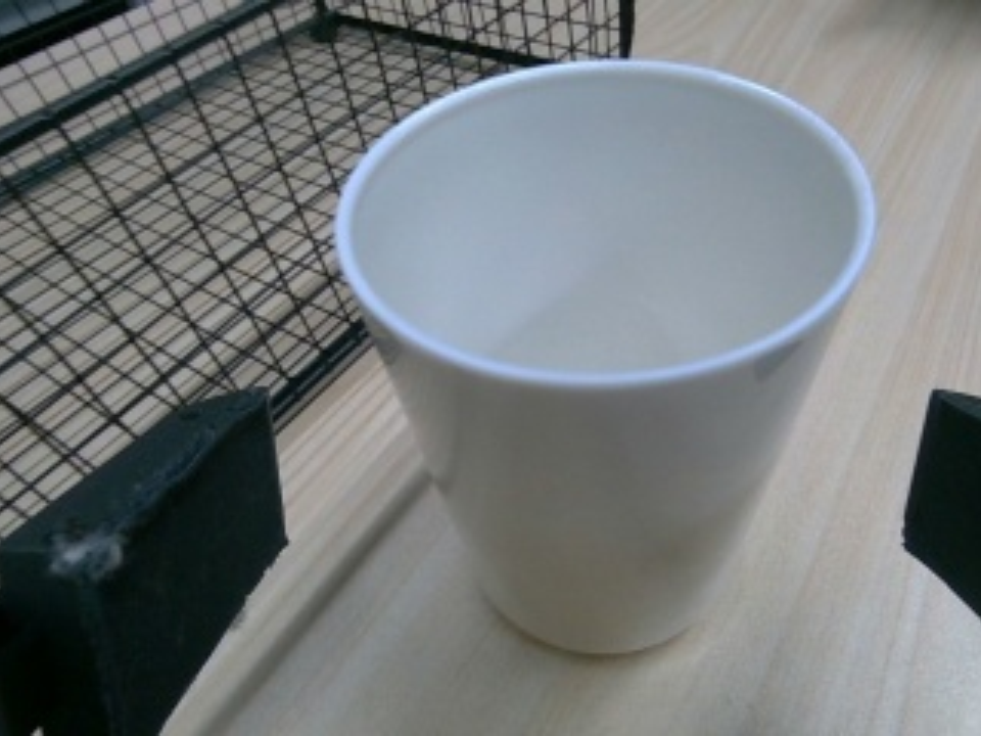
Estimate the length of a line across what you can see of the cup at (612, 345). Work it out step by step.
True size: about 6.7 cm
Edges: (339, 221), (788, 426)
Apparent size = sqrt((788 - 339)^2 + (426 - 221)^2) = 494 px
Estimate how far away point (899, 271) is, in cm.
22.0
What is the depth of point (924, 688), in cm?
13.8
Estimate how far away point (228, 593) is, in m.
0.075
